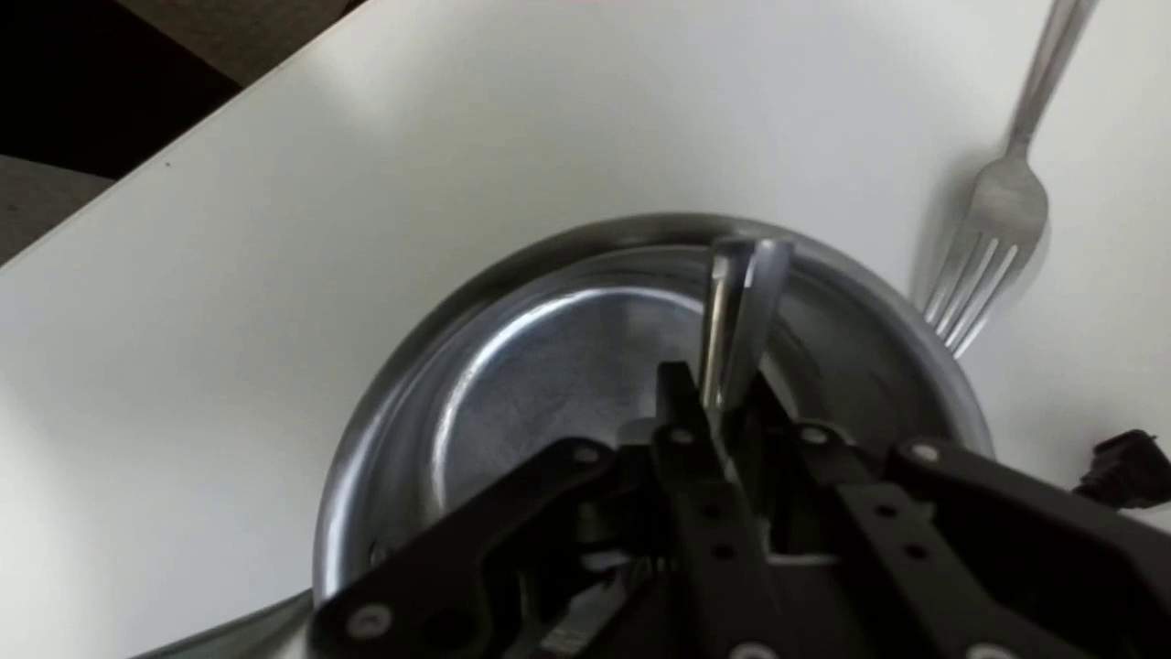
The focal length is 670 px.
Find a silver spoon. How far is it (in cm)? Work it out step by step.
Location: (743, 307)
Opposite edges: (704, 328), (767, 339)
Apparent size = √((767 − 704)² + (339 − 328)²) = 64 px
True size ≈ 1.4 cm
Depth = focal length × true size ÷ apparent size = 670 × 1.4 ÷ 64 = 14.7 cm
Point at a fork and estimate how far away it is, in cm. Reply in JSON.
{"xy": [1005, 201], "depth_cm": 22.7}
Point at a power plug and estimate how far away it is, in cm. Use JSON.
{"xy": [1131, 469], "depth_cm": 23.7}
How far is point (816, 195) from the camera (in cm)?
23.0
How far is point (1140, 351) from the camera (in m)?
0.249
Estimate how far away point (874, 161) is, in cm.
23.1
